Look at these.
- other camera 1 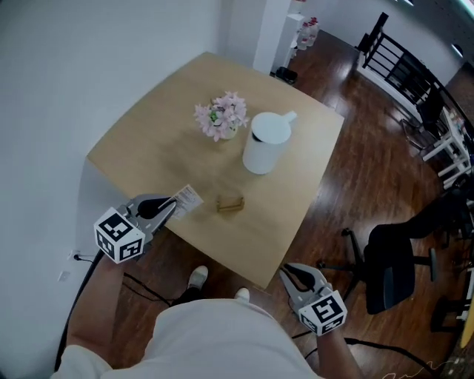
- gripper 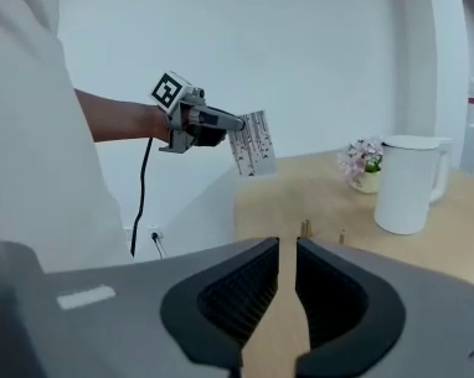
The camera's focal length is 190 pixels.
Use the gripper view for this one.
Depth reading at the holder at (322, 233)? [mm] 441 mm
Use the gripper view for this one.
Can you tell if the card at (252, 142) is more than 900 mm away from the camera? no
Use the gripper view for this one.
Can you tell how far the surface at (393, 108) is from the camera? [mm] 918 mm
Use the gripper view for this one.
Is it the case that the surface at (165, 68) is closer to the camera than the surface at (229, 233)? yes
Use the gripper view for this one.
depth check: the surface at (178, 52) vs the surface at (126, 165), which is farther the surface at (126, 165)
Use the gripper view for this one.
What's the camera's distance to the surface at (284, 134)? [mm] 1014 mm
